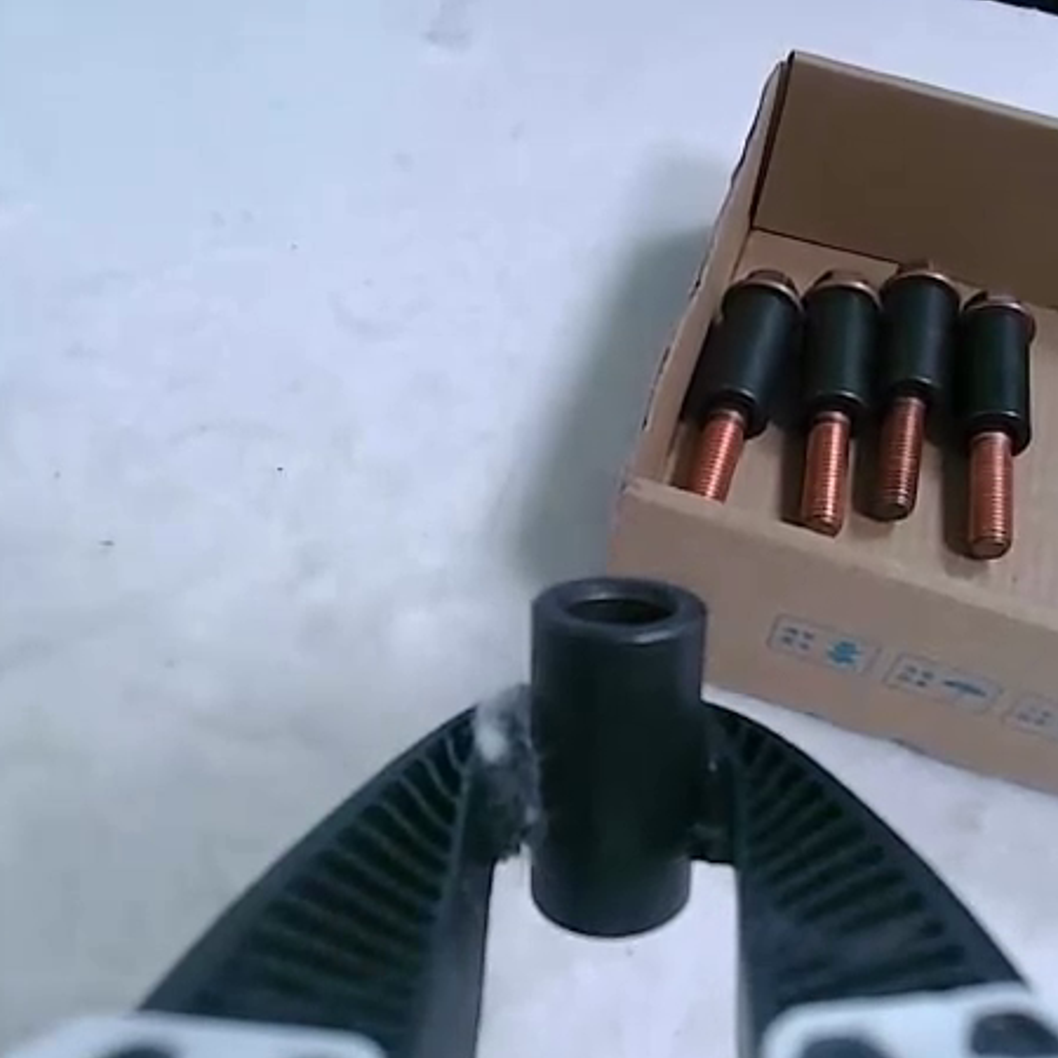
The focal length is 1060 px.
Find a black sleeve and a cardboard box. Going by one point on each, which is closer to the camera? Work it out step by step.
Black sleeve: at (614, 751), depth ≈ 11.6 cm
Cardboard box: at (1000, 680), depth ≈ 17.7 cm
Comparison: 11.6 < 17.7
Closer to the camera: black sleeve
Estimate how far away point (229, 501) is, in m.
0.221
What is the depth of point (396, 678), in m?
0.202
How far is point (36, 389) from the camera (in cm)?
23.2
